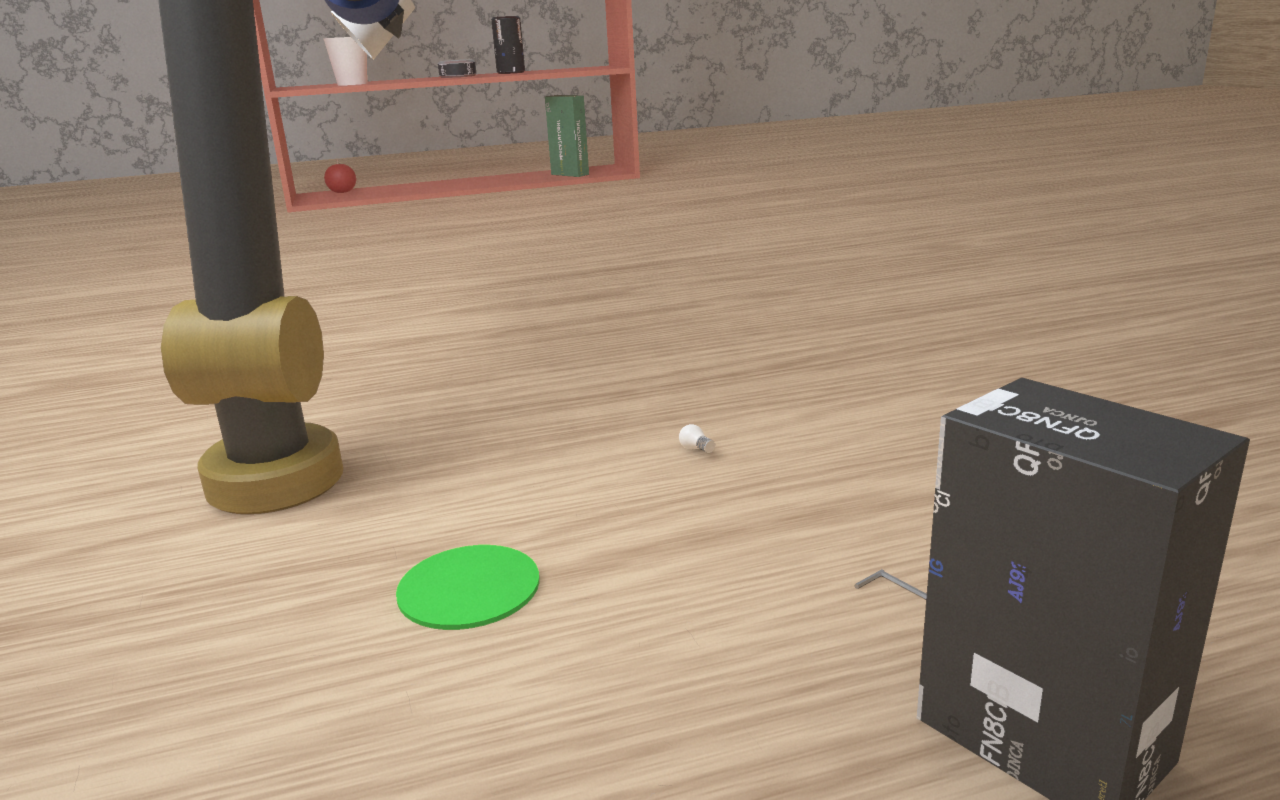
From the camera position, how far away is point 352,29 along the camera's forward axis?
40.56 inches

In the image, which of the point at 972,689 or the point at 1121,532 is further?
the point at 972,689

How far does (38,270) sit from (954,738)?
1.684 meters

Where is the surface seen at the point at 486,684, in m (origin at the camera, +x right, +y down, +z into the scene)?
(-0.088, 0.162, 0.526)

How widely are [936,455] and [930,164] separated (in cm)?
158.3

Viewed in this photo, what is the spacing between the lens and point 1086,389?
878 millimetres

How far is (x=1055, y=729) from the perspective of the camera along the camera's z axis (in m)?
0.416

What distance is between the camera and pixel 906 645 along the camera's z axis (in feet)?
1.770

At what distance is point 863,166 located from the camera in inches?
86.08

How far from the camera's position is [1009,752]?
0.440 metres

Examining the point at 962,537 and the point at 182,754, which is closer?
the point at 962,537

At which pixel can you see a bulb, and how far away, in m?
(695,439), 0.783 m

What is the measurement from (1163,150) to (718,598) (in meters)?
2.114

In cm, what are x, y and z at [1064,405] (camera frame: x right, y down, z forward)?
(19.3, 0.2, 42.0)

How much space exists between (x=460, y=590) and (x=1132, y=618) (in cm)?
39.7

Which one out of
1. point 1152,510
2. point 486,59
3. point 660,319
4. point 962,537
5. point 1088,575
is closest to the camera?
point 1152,510

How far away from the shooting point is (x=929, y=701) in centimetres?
47.2

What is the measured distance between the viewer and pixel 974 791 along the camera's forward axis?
43.7 centimetres
